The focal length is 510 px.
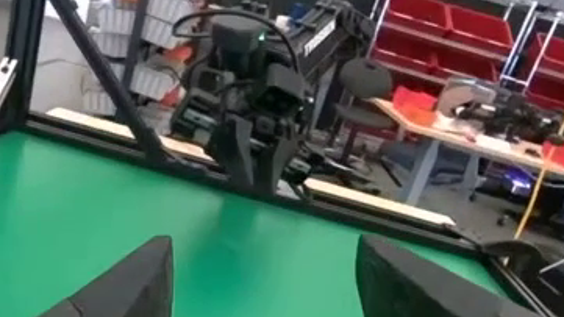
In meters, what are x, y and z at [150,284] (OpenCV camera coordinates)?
(-0.021, 0.020, 0.079)

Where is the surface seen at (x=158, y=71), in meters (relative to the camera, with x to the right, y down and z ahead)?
(-0.732, -0.515, 2.917)

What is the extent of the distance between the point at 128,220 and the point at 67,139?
0.22m

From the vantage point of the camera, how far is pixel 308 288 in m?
0.53

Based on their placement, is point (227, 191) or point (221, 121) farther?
point (227, 191)

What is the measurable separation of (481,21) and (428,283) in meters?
4.30

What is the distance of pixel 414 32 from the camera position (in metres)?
3.87

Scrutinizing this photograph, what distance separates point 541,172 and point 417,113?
0.59 metres

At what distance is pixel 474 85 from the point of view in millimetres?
2659

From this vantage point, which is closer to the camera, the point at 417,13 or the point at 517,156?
the point at 517,156

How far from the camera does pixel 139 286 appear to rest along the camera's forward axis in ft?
0.25

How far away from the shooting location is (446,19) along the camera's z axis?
3.96 metres

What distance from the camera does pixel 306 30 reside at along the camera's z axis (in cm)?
73.8

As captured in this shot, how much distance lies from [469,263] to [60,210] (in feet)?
1.81

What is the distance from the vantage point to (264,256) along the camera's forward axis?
56.4 centimetres

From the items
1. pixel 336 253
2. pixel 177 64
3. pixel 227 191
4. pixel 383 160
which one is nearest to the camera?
pixel 336 253

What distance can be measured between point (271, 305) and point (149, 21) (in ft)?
7.97

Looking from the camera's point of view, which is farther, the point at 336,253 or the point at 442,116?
the point at 442,116

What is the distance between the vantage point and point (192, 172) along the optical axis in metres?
0.70

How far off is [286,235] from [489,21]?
12.695ft

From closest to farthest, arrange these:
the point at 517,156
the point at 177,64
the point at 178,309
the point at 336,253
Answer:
the point at 178,309 < the point at 336,253 < the point at 517,156 < the point at 177,64

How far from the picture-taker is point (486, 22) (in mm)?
4004

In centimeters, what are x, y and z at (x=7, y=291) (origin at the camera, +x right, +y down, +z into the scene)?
(-21.5, 10.4, 36.7)
